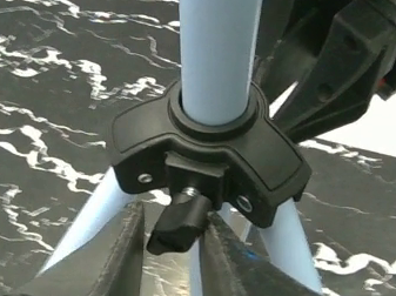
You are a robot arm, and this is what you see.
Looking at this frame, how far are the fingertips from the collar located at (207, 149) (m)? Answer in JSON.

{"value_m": 0.031}

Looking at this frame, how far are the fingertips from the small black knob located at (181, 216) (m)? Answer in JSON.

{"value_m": 0.022}

